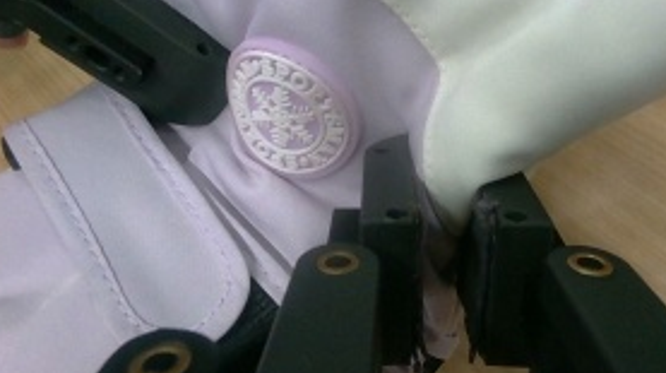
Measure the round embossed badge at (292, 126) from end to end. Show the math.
True size ≈ 2.3 cm
Edge pixels: (292, 49), (292, 174)
Apparent size = 174 − 49 = 125 px
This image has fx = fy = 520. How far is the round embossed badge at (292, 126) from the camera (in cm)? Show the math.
Distance from the camera = focal length × true size ÷ apparent size = 520 × 2.3 ÷ 125 = 9.6 cm
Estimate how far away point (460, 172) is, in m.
0.092
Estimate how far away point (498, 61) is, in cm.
8.2
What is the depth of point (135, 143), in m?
0.102
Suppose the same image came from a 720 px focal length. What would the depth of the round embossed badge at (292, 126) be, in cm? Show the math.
Distance from the camera = focal length × true size ÷ apparent size = 720 × 2.3 ÷ 125 = 13.2 cm
